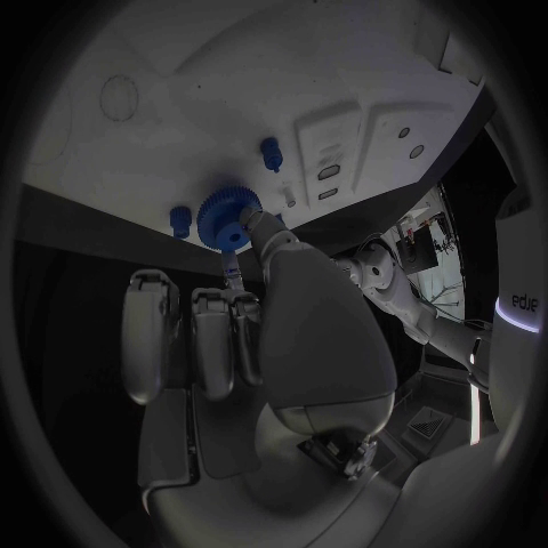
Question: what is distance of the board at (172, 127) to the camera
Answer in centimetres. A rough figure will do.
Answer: 7cm

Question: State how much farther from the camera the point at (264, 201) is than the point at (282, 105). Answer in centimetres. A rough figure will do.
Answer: 9cm

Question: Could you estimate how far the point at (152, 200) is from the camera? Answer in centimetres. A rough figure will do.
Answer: 11cm

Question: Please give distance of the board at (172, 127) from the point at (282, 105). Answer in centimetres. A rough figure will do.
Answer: 7cm

